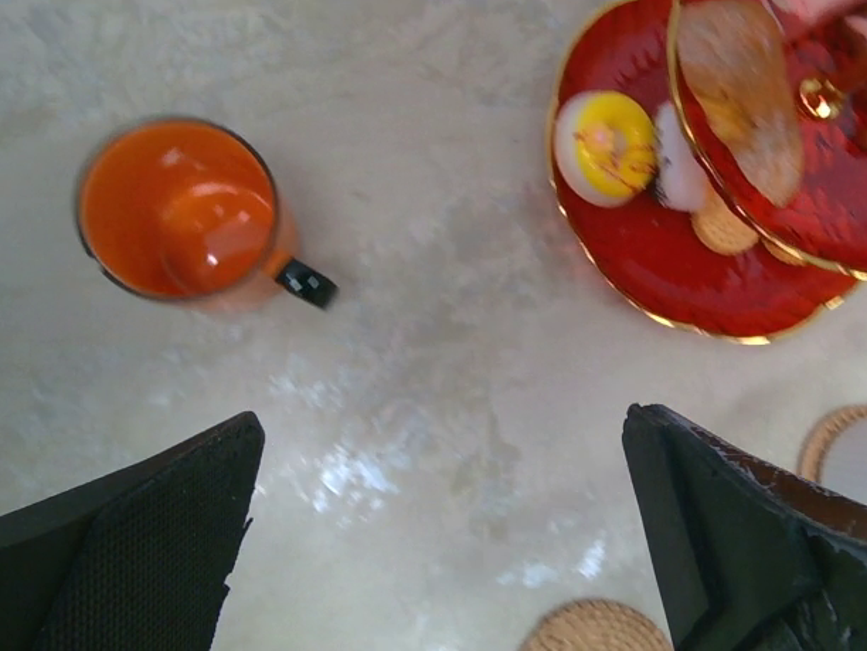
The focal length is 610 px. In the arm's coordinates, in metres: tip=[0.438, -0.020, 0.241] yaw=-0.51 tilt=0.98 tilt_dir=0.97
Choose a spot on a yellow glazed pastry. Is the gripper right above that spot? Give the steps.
Yellow glazed pastry: pixel (602, 148)
Where the gripper would land: (419, 408)
Error right in the image ≈ 0.101 m
Error up in the image ≈ 0.149 m
Image right, in the arm's axes = (cos(yaw), sin(yaw)) = (cos(-0.51), sin(-0.51)) = (0.873, -0.488)
Image up, in the arm's axes = (-sin(yaw), cos(yaw)) = (0.488, 0.873)
Move = error right × image right + error up × image up = 0.101 × (0.873, -0.488) + 0.149 × (0.488, 0.873) = (0.161, 0.081) m
Goal = tip + move = (0.438, -0.020) + (0.161, 0.081) = (0.599, 0.061) m
Distance to move = √(0.161² + 0.081²) = 0.180 m
Lined up (within 0.02 m)? 0.180 ≥ 0.02, so no
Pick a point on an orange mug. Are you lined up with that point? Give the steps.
Orange mug: pixel (186, 224)
Where the gripper would land: (419, 408)
Error right in the image ≈ -0.135 m
Error up in the image ≈ 0.104 m
Image right, in the arm's axes = (cos(yaw), sin(yaw)) = (cos(-0.51), sin(-0.51)) = (0.873, -0.488)
Image up, in the arm's axes = (-sin(yaw), cos(yaw)) = (0.488, 0.873)
Move = error right × image right + error up × image up = -0.135 × (0.873, -0.488) + 0.104 × (0.488, 0.873) = (-0.067, 0.157) m
Goal = tip + move = (0.438, -0.020) + (-0.067, 0.157) = (0.371, 0.137) m
Distance to move = √((-0.067)² + 0.157²) = 0.171 m
Lined up (within 0.02 m)? 0.171 ≥ 0.02, so no
